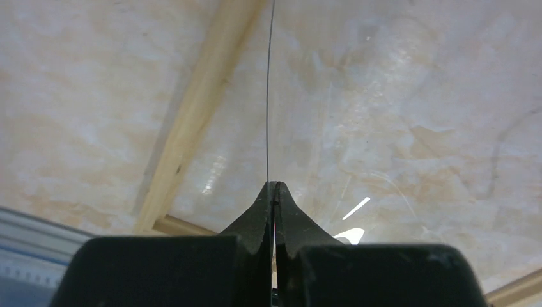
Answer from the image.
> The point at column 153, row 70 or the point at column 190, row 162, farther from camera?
point at column 190, row 162
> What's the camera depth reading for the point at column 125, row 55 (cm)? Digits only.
17.1
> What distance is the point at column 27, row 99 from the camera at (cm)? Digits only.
19.3
